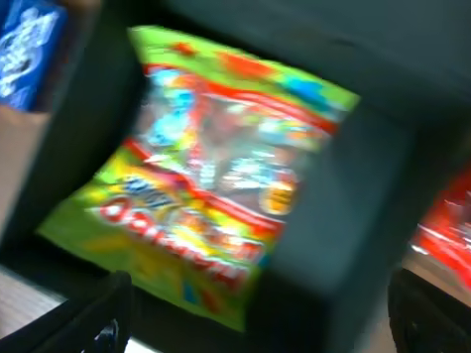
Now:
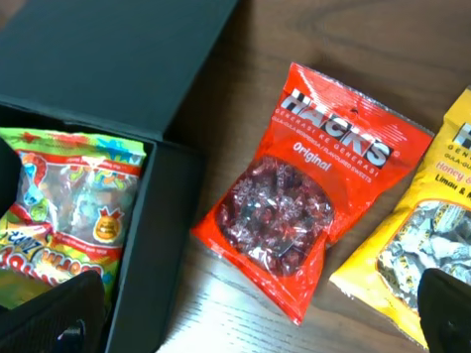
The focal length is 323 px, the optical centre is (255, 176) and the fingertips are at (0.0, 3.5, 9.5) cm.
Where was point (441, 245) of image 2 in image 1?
out of view
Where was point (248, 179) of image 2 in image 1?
out of view
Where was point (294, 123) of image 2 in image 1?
out of view
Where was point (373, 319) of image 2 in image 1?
out of view
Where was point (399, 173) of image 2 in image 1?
out of view
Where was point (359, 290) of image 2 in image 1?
out of view
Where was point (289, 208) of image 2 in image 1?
out of view
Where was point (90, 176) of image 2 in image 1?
[267, 123]
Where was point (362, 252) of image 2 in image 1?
out of view
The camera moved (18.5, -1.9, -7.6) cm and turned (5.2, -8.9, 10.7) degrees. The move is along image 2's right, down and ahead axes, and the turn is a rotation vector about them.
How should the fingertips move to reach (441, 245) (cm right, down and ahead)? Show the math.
Same point in image 1: out of view, so can't triangulate
Depth by eye ≈ 21.4 cm
Right of the camera = (x - centre x) · depth / focal length = (441 - 255) · 21.4 / 323 = 12.3 cm
Down from the camera = (y - centre y) · depth / focal length = (245 - 176) · 21.4 / 323 = 4.6 cm
From the fingertips = (right, down, depth) - fingertips = (12.3, 4.6, 21.4) - (0.0, 3.5, 9.5) = (12.3, 1.1, 11.9) cm
Between the fingers? no
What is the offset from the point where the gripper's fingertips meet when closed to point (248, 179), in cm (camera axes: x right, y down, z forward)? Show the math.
Same point in image 1: out of view, so can't triangulate
Depth by eye ≈ 25.0 cm
Right of the camera = (x - centre x) · depth / focal length = (248 - 255) · 25.0 / 323 = -0.5 cm
Down from the camera = (y - centre y) · depth / focal length = (179 - 176) · 25.0 / 323 = 0.2 cm
From the fingertips = (right, down, depth) - fingertips = (-0.5, 0.2, 25.0) - (0.0, 3.5, 9.5) = (-0.5, -3.3, 15.5) cm
Between the fingers? no
